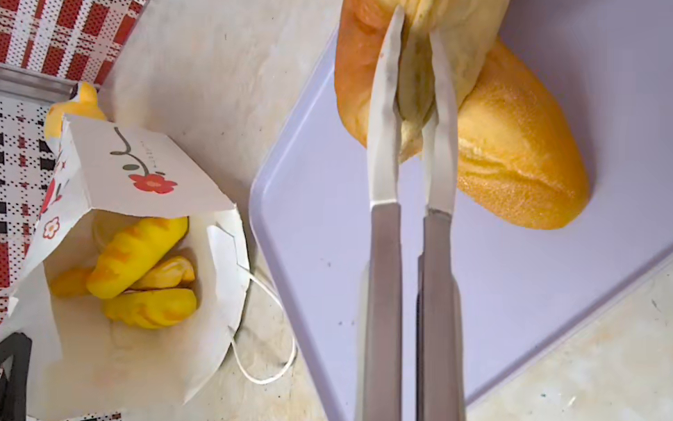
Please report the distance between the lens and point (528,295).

9.4 in

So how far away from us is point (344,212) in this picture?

14.4 in

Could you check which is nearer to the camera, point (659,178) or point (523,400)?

point (659,178)

